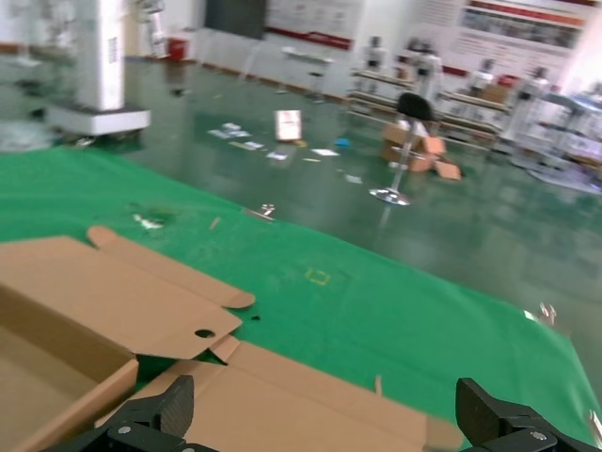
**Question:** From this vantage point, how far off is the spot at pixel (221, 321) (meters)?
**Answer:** roughly 0.477 meters

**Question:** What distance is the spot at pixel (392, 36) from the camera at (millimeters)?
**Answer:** roughly 5481 millimeters

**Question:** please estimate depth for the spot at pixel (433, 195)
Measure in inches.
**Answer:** roughly 148.5 inches

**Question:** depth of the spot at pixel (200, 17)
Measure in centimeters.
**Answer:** roughly 630.4 centimeters

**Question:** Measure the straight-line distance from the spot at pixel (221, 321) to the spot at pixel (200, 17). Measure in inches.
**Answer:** roughly 280.7 inches

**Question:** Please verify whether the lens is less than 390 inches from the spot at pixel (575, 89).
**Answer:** yes

